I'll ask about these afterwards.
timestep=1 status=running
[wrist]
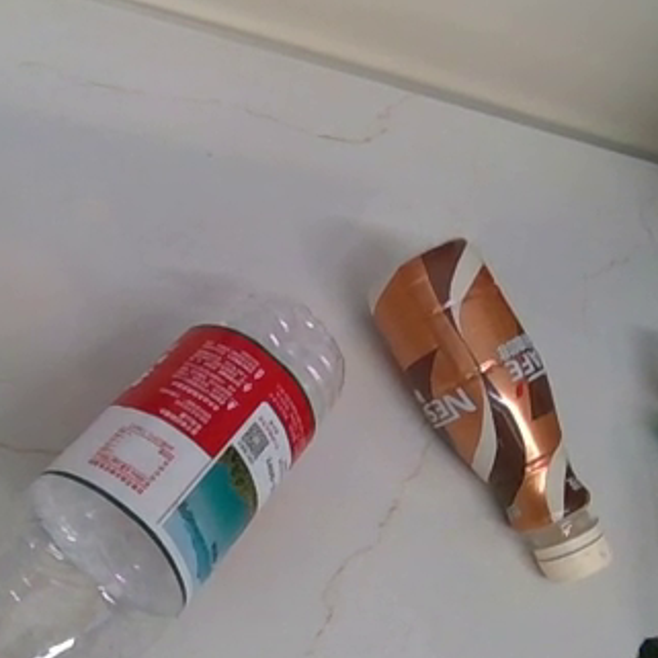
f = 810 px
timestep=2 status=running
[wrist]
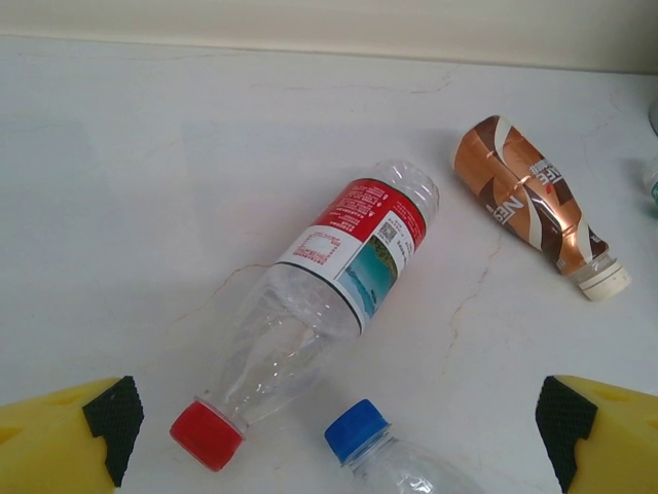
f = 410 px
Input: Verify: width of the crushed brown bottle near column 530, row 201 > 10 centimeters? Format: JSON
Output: {"answer": false}
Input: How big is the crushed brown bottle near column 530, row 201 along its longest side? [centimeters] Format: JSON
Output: {"answer_cm": 16.4}
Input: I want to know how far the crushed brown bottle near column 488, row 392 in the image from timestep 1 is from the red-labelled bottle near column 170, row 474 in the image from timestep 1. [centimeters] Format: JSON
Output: {"answer_cm": 16.8}
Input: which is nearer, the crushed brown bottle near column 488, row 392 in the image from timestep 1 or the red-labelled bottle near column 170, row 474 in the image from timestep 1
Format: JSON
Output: {"answer": "red-labelled bottle"}
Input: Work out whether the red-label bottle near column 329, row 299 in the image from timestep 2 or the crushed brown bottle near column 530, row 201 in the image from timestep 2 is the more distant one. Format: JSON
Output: {"answer": "crushed brown bottle"}
